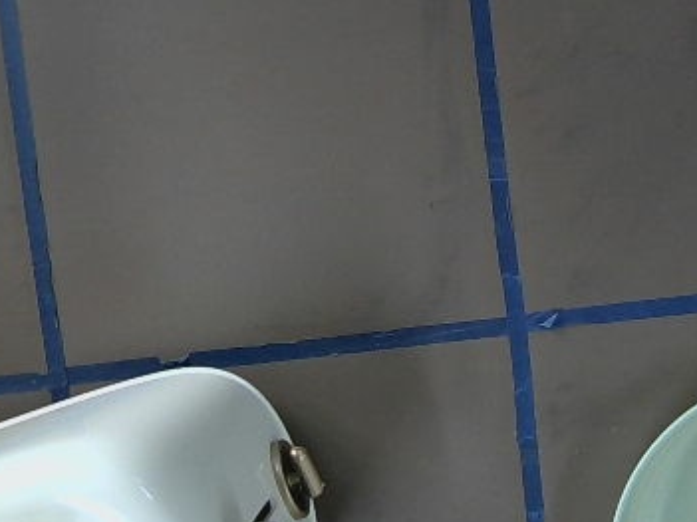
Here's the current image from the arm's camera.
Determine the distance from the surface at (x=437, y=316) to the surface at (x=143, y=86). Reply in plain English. The 3D distance between the surface at (x=437, y=316) and the surface at (x=143, y=86) comes to 19.5 cm.
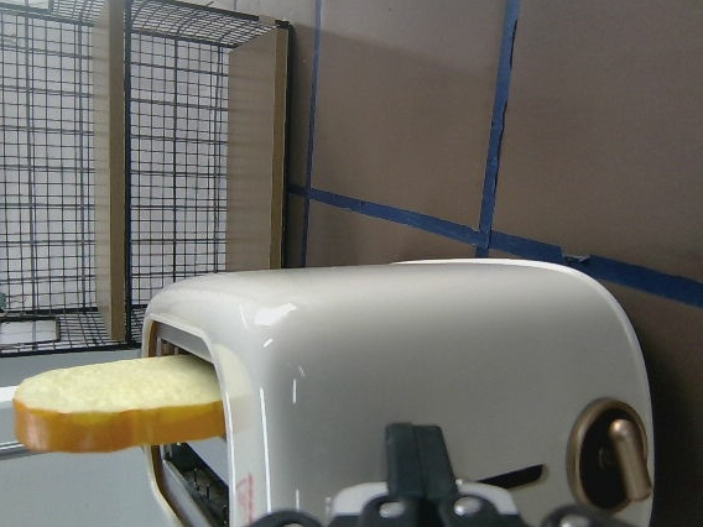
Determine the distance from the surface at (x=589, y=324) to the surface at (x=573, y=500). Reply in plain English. The 3D distance between the surface at (x=589, y=324) and the surface at (x=573, y=500) comes to 6.2 cm.
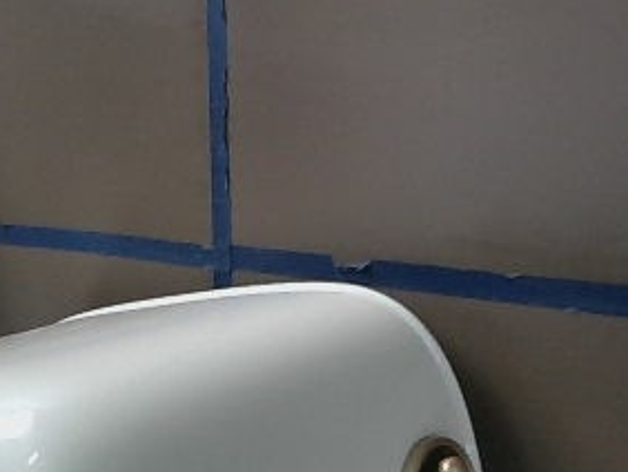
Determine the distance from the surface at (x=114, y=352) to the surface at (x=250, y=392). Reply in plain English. The 3D distance between the surface at (x=114, y=352) and the surface at (x=250, y=392) comes to 3.9 cm.
